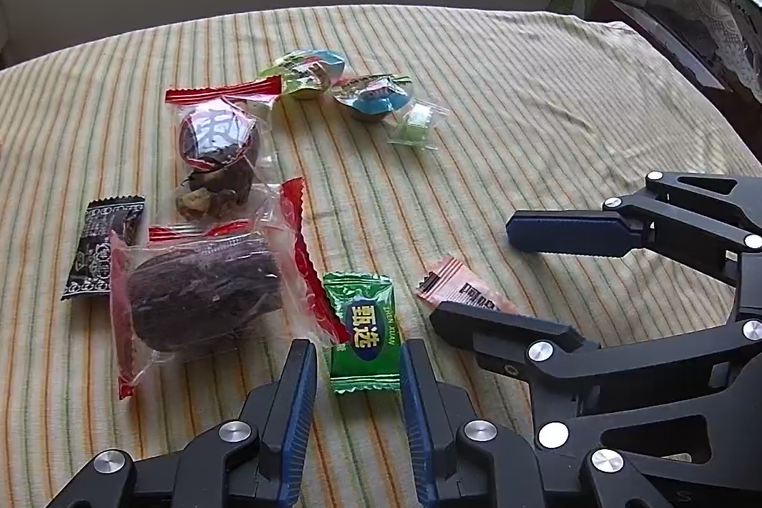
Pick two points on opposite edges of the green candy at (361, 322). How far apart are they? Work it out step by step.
Real size ≈ 3.9 cm
Edges: (358, 273), (367, 390)
Size in the image = √((367 − 358)² + (390 − 273)²) = 117 px
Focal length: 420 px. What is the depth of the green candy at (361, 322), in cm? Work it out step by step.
Depth = focal length × real size ÷ size in the image = 420 × 3.9 ÷ 117 = 14.0 cm
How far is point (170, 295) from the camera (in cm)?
11.0
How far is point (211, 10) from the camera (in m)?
0.602
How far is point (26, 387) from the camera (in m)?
0.109
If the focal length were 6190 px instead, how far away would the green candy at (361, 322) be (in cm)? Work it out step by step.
Depth = focal length × real size ÷ size in the image = 6190 × 3.9 ÷ 117 = 206.3 cm
